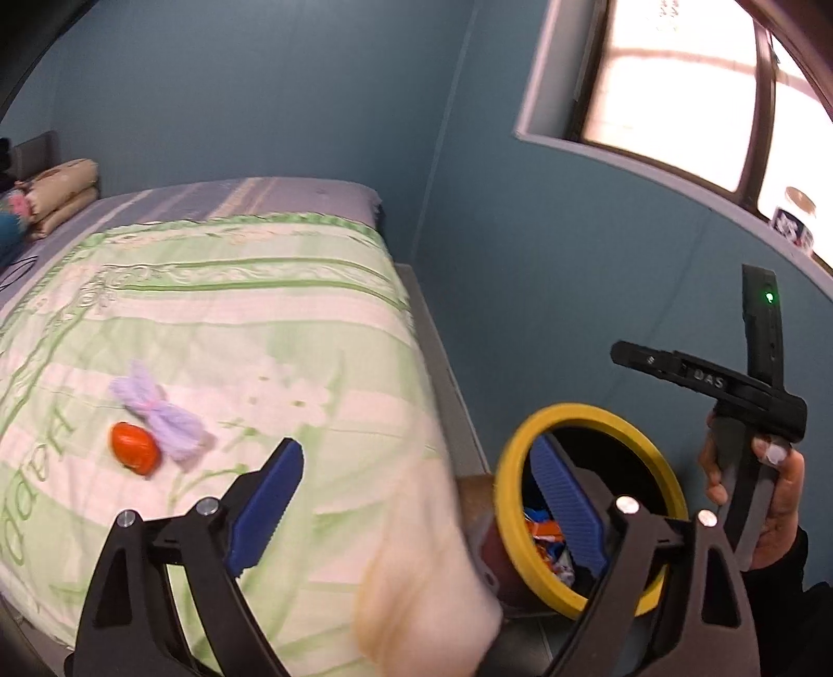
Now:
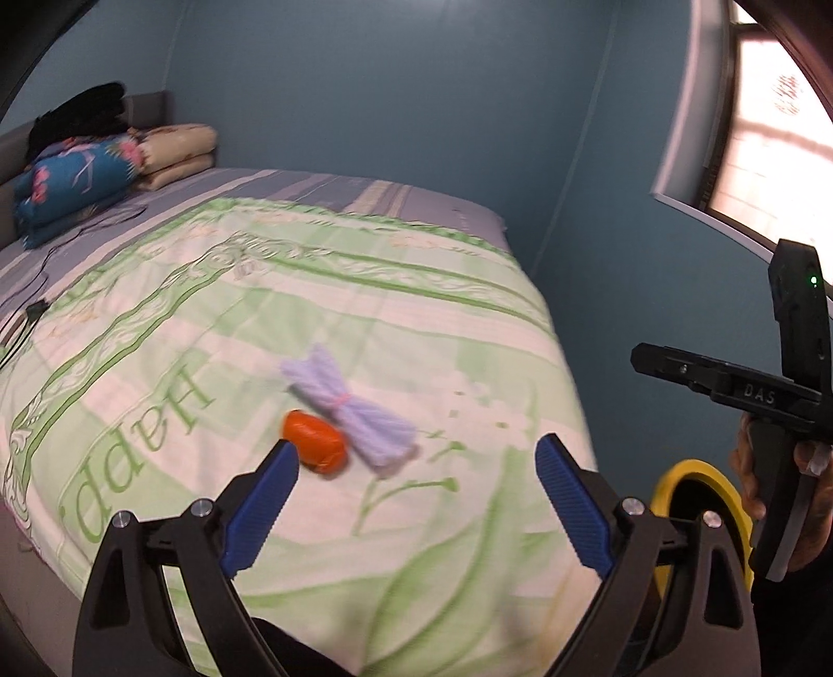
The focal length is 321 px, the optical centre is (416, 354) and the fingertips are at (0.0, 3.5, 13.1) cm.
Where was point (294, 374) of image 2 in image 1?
[120, 391]
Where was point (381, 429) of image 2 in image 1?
[177, 426]
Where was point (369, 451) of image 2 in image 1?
[167, 448]
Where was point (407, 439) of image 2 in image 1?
[195, 433]
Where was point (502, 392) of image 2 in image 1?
[307, 370]
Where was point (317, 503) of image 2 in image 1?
[141, 500]
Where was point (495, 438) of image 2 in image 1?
[290, 418]
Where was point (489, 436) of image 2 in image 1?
[284, 417]
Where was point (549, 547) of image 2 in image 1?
[347, 528]
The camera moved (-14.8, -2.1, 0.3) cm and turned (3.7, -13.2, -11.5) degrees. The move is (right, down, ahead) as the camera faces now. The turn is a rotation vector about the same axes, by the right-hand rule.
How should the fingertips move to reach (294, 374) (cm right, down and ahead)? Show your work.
In image 1: (120, 391)
Lens distortion: too large to triangulate
Depth by eye ≈ 30.5 cm
Right of the camera ≈ -12.2 cm
Down from the camera ≈ 2.0 cm
Offset = (right, down, depth) - fingertips = (-12.2, 2.0, 30.5) - (0.0, 3.5, 13.1) = (-12.2, -1.5, 17.4) cm
Between the fingers? no
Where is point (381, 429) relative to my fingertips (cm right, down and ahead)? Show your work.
In image 1: (177, 426)
Lens distortion: too large to triangulate
Depth by eye ≈ 26.9 cm
Right of the camera = (x - centre x) · depth / focal length = (381 - 416) · 26.9 / 321 = -2.9 cm
Down from the camera = (y - centre y) · depth / focal length = (429 - 354) · 26.9 / 321 = 6.3 cm
Offset = (right, down, depth) - fingertips = (-2.9, 6.3, 26.9) - (0.0, 3.5, 13.1) = (-2.9, 2.8, 13.8) cm
Between the fingers? no
